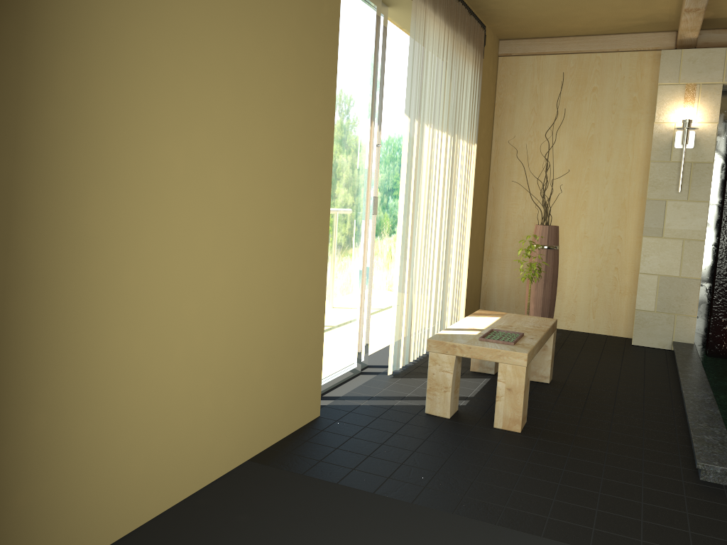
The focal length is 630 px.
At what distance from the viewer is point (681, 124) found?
505cm

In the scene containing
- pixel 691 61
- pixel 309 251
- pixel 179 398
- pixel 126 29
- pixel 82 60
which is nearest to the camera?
pixel 82 60

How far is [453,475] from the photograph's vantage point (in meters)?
2.58

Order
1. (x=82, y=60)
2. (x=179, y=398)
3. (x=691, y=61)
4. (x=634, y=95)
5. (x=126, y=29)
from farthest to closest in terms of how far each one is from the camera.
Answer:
1. (x=634, y=95)
2. (x=691, y=61)
3. (x=179, y=398)
4. (x=126, y=29)
5. (x=82, y=60)

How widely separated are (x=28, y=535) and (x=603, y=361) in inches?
159

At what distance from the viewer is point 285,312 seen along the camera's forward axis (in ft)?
9.13

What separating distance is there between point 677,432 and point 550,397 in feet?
2.30

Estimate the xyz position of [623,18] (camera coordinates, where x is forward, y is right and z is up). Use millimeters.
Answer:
(5063, 2093, 1964)

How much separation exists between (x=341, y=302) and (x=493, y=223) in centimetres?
280

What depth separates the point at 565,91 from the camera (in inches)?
224

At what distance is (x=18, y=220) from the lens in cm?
156

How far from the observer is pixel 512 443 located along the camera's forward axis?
2.96 metres

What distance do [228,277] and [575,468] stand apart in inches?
66.3

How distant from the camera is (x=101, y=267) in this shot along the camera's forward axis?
1811mm

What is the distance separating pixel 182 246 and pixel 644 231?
4269 millimetres

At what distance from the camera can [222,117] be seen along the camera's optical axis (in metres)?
2.25

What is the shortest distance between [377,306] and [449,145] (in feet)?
7.88

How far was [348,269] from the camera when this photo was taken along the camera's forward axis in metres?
3.74

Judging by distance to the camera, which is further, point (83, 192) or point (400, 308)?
point (400, 308)

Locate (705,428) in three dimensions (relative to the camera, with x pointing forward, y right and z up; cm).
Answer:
(308, 167, -81)

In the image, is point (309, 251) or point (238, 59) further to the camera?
point (309, 251)

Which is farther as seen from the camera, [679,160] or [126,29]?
[679,160]

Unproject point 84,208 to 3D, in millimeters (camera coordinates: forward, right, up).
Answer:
(1737, -771, 149)
